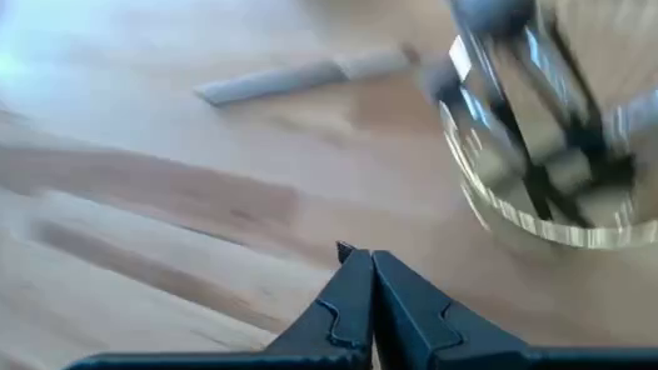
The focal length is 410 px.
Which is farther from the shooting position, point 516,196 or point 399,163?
point 399,163

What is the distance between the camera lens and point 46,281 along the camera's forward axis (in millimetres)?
315

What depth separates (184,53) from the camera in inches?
12.21

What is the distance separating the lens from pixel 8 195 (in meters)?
0.353

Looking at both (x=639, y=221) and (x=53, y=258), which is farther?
(x=53, y=258)

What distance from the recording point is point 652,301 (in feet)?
0.572

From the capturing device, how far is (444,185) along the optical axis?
0.218 meters

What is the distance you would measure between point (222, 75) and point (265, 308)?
0.164 m

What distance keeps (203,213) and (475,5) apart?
8.46 inches

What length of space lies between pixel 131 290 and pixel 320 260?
0.144 m

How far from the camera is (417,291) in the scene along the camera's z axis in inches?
3.09

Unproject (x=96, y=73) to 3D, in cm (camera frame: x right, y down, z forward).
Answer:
(-19.3, -9.3, 34.3)

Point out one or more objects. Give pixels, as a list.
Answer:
- clear cup [581, 159]

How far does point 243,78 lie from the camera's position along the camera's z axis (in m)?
0.284

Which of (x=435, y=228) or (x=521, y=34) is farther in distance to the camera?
(x=435, y=228)

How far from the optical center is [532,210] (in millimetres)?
193

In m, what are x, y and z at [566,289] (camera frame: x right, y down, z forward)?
(0.112, 0.049, 0.187)

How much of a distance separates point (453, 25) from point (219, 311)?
0.731ft
